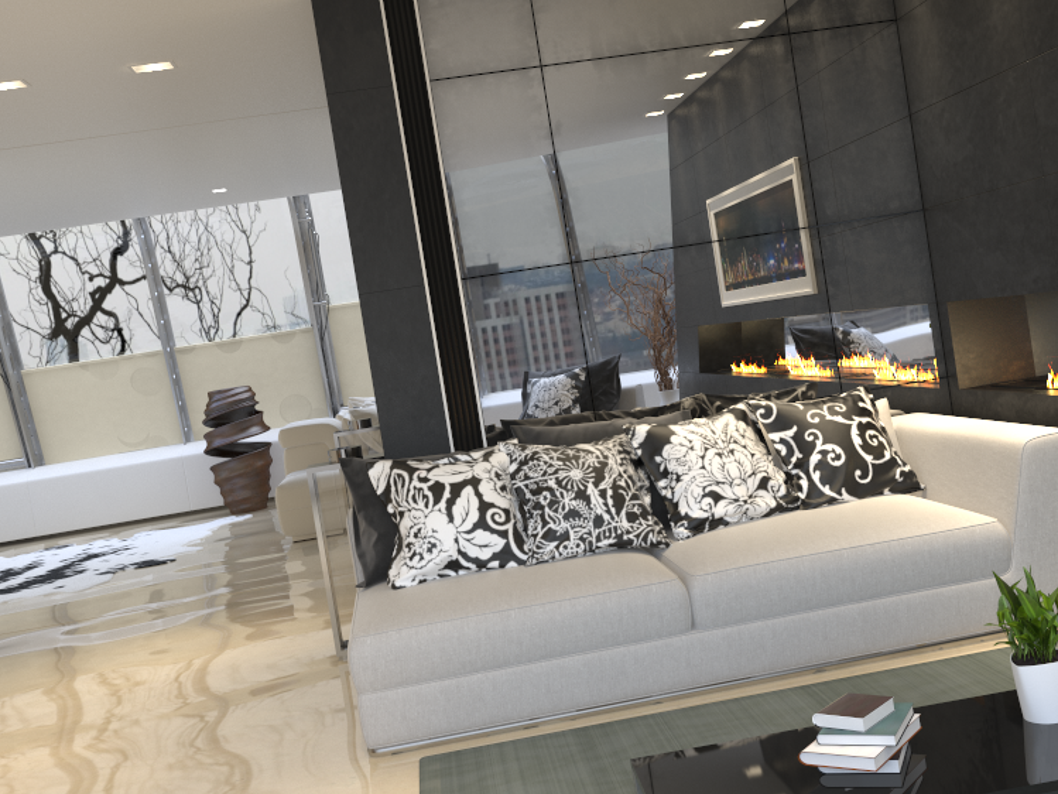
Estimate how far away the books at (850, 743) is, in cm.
296.1
